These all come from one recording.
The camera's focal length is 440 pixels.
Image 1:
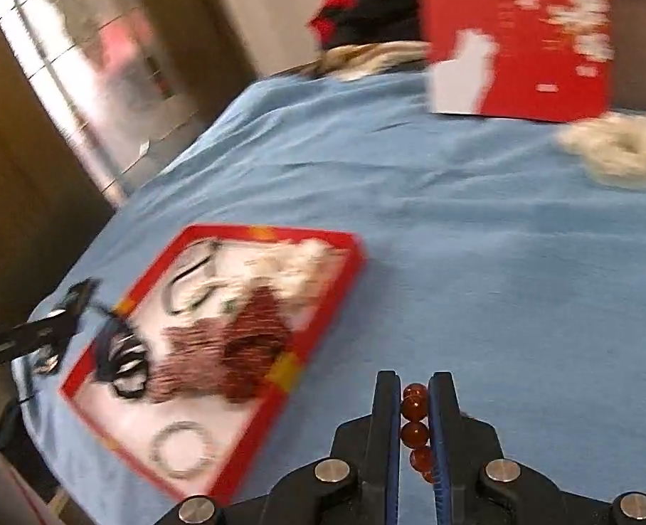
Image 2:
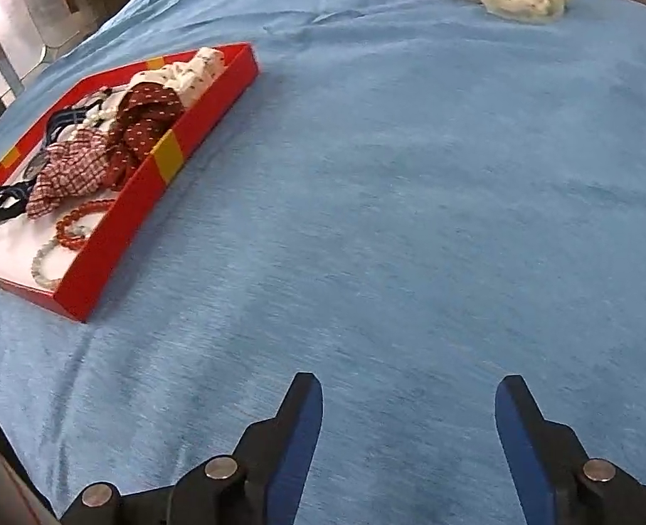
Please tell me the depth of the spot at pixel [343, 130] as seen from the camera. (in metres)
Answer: It's about 0.280 metres away.
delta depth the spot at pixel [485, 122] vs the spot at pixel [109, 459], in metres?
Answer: 0.079 metres farther.
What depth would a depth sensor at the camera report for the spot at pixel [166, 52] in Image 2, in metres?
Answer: That's 0.466 metres.
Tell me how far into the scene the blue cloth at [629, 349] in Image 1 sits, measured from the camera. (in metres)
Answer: Around 0.230 metres.
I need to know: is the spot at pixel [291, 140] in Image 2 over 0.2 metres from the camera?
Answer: yes
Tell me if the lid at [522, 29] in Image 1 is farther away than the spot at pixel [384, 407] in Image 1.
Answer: yes
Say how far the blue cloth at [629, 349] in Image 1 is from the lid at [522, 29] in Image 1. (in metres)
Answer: I get 0.375 metres.
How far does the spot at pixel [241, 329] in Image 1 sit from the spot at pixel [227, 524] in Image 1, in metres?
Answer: Roughly 0.249 metres.
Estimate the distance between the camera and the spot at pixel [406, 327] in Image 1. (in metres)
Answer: Roughly 0.324 metres from the viewpoint.
